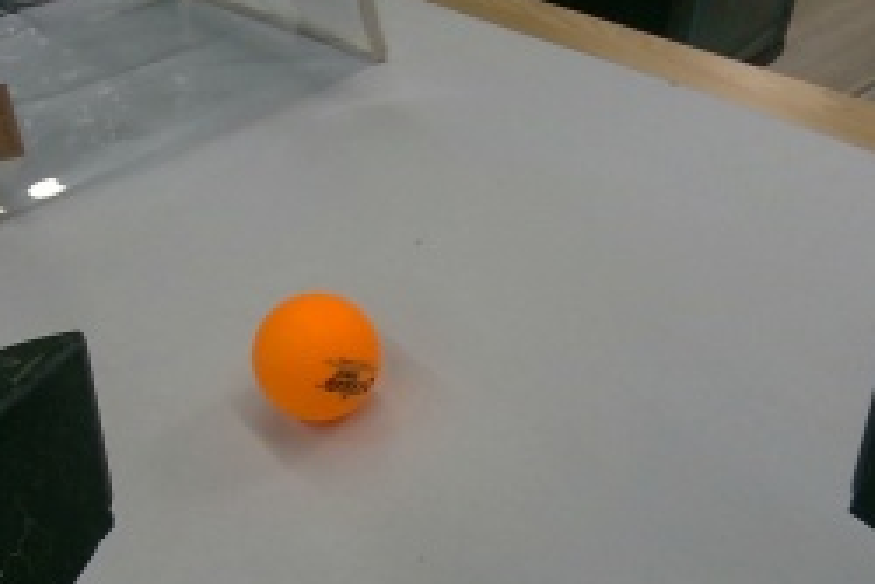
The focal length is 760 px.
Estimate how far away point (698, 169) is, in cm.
35.6
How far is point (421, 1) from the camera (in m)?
0.525
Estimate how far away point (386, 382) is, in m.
0.261
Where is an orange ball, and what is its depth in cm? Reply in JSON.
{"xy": [316, 344], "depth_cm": 22.5}
